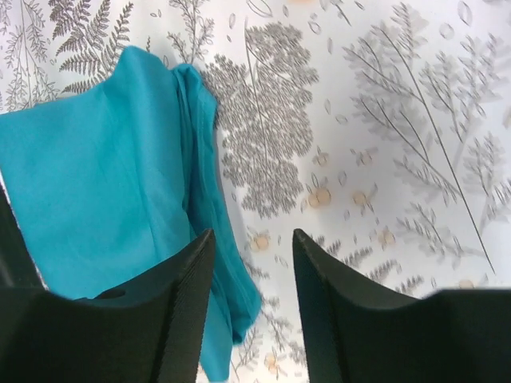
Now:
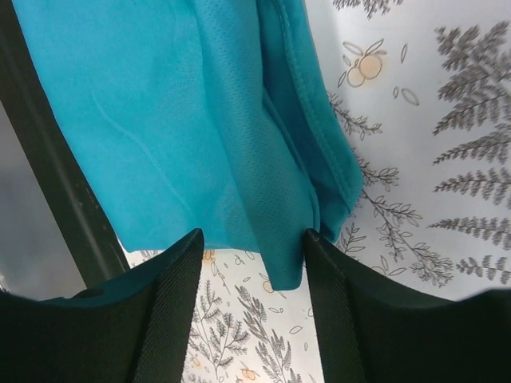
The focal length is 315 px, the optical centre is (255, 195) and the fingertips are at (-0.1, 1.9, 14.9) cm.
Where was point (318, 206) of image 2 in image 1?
[230, 321]
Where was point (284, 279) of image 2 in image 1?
[217, 374]
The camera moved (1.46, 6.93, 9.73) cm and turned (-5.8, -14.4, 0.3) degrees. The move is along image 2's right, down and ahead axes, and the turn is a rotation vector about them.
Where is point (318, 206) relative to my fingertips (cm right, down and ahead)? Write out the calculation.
Same point in image 1: (230, 321)
Lens distortion: small
Without the rotation = (230, 321) rotated by (5.8, 14.4, -0.3) degrees = (310, 286)
Parallax in y = 286 - 206 = 80 px
Pixels from centre = 286 - 195 = 91 px
Depth = (focal length * move down - pixels from centre * move ahead) / parallax = (315 * 6.93 - 91 * 9.73) / 80 = (2182.95 - 885.43) / 80 = 1297.52 / 80 = 16.2 cm
Right of the camera = (x - centre x) * depth / focal length = (318 - 255) * 16.2 / 315 = 3.2 cm
Down from the camera = (y - centre y) * depth / focal length = (206 - 195) * 16.2 / 315 = 0.6 cm
Offset = (right, down, depth) - fingertips = (3.2, 0.6, 16.2) - (-0.1, 1.9, 14.9) = (3.3, -1.3, 1.3) cm
Between the fingers? no
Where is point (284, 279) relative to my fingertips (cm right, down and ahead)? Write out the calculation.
Same point in image 1: (217, 374)
Lens distortion: small
Without the rotation = (217, 374) rotated by (5.8, 14.4, -0.3) degrees = (297, 334)
Parallax in y = 334 - 279 = 55 px
Pixels from centre = 334 - 195 = 139 px
Depth = (focal length * move down - pixels from centre * move ahead) / parallax = (315 * 6.93 - 139 * 9.73) / 55 = (2182.95 - 1352.47) / 55 = 830.48 / 55 = 15.1 cm
Right of the camera = (x - centre x) * depth / focal length = (284 - 255) * 15.1 / 315 = 1.4 cm
Down from the camera = (y - centre y) * depth / focal length = (279 - 195) * 15.1 / 315 = 4.0 cm
Offset = (right, down, depth) - fingertips = (1.4, 4.0, 15.1) - (-0.1, 1.9, 14.9) = (1.5, 2.1, 0.2) cm
Between the fingers? maybe
